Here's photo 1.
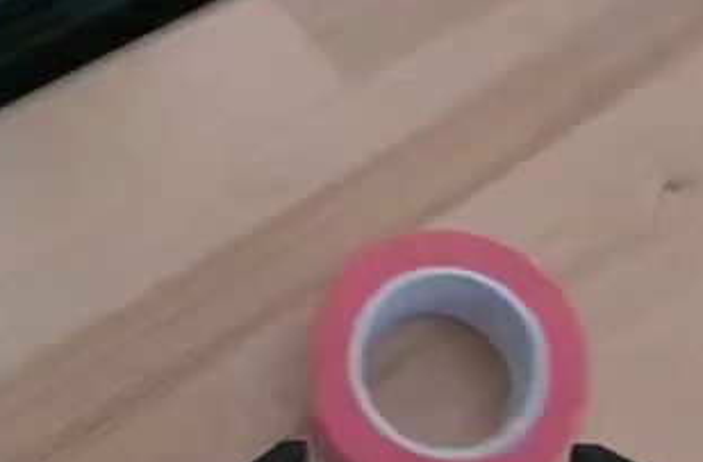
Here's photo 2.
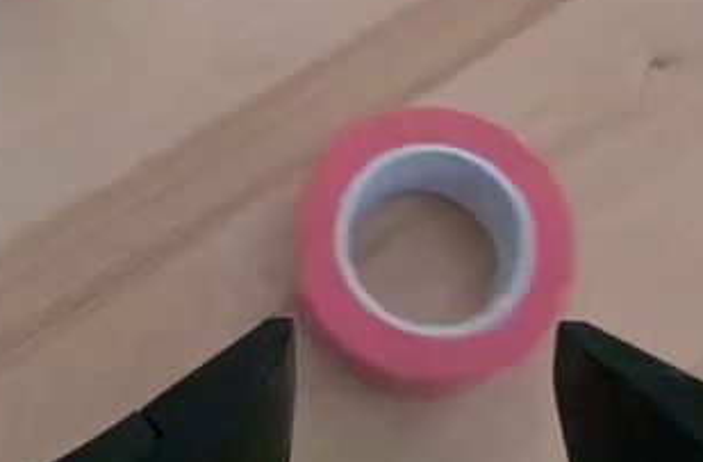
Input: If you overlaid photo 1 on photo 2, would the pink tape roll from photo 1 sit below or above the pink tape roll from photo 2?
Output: below
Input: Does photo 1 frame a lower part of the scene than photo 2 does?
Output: no
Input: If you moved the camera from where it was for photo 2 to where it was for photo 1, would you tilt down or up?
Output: up
